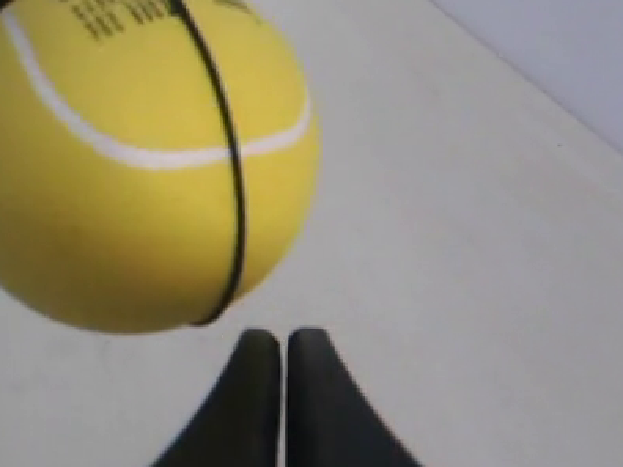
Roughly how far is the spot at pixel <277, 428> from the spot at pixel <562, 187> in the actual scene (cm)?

44.2

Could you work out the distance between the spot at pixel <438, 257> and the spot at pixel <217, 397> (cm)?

33.5

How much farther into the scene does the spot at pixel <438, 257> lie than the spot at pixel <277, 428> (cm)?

32.9

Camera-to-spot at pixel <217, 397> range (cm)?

9.5

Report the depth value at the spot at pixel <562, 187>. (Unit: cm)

49.9

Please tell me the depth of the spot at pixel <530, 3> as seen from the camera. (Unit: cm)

60.7

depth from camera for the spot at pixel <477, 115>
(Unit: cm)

55.5

